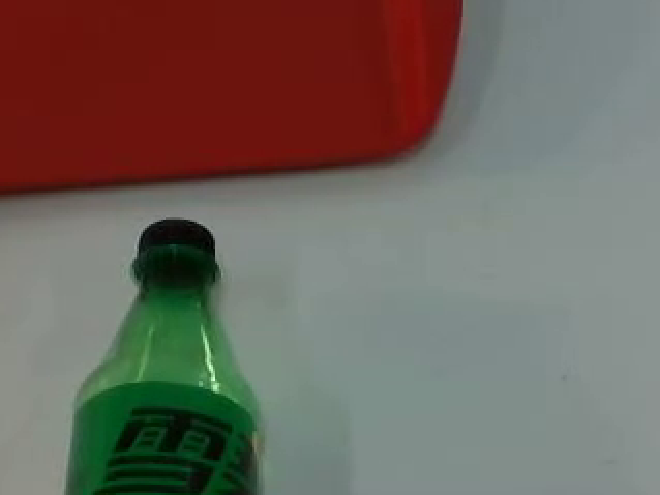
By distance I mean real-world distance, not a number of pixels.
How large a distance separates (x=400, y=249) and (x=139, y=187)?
115mm

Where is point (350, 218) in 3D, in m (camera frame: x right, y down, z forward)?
(0.008, -0.012, 0.511)

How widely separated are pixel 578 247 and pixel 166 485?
203 mm

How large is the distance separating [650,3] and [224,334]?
26.1 cm

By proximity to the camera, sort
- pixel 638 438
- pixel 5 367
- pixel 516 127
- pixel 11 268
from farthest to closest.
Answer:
pixel 516 127 → pixel 11 268 → pixel 5 367 → pixel 638 438

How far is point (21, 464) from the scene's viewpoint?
1.467ft

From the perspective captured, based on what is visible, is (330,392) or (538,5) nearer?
(330,392)

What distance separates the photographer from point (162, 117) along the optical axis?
0.550 meters

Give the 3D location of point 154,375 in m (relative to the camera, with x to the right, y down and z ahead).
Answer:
(-0.055, 0.040, 0.395)

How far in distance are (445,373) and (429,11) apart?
0.614 ft

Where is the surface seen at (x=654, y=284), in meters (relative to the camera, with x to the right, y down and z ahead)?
(0.124, 0.014, 0.480)

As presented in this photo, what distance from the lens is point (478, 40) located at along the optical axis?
0.575 m

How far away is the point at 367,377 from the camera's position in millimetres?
461

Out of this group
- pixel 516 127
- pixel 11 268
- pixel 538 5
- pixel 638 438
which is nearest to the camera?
pixel 638 438

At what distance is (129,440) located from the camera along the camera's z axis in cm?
38.0

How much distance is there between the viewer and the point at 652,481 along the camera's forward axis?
42.7 cm

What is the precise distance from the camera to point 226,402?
15.71 inches

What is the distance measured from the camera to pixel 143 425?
0.382 meters

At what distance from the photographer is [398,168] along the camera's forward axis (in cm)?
52.7

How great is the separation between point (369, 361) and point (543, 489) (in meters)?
0.080

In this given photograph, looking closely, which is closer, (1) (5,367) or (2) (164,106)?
(1) (5,367)

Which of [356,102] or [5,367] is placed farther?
[356,102]

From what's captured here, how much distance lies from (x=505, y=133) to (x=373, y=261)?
89 millimetres
